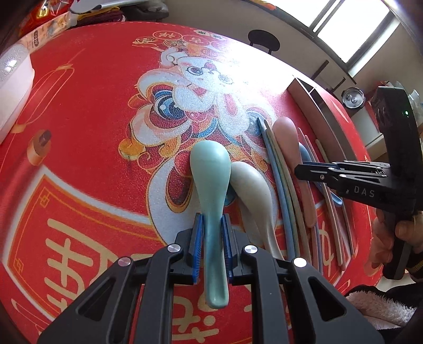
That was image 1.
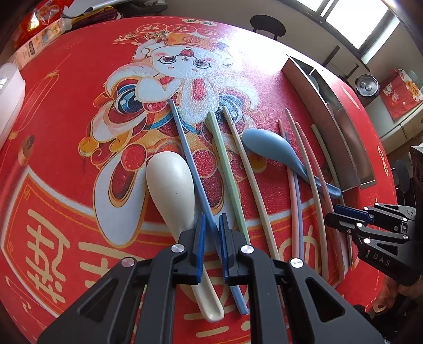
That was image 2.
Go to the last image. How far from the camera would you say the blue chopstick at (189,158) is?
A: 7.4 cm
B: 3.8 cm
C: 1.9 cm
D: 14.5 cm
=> D
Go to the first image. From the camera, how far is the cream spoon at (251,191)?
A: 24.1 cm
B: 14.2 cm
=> B
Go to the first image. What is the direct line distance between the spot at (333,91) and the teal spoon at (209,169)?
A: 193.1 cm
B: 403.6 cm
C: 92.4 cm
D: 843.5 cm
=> A
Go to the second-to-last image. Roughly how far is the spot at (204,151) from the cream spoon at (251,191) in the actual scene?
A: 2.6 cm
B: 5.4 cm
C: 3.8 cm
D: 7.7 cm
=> B
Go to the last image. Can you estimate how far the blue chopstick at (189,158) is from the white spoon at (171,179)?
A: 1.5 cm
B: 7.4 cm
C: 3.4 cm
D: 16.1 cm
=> C
